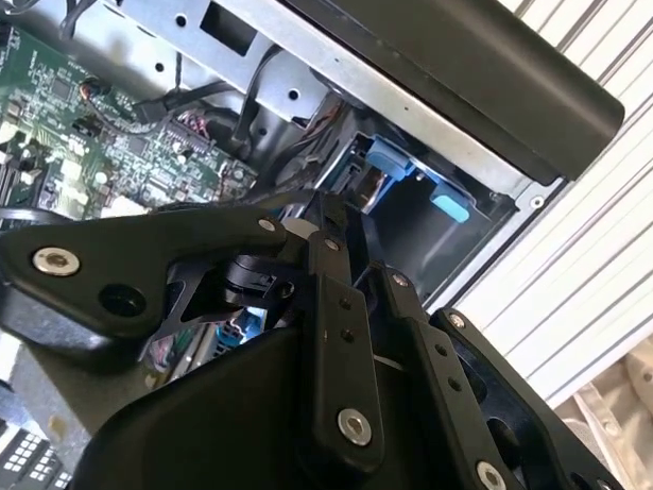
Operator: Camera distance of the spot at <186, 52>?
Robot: 20.0 cm, roughly.
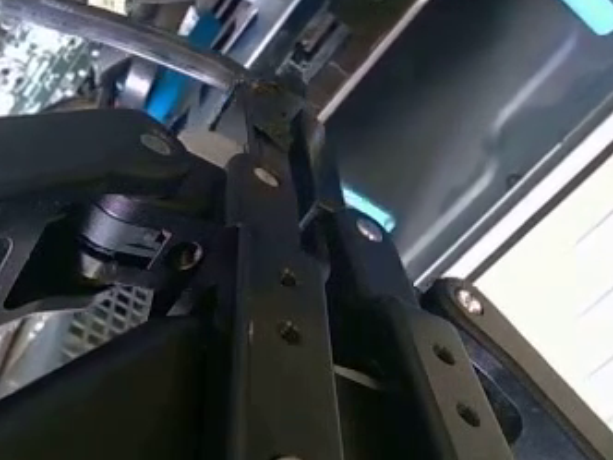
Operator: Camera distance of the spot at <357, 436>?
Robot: 8.5 cm, roughly.
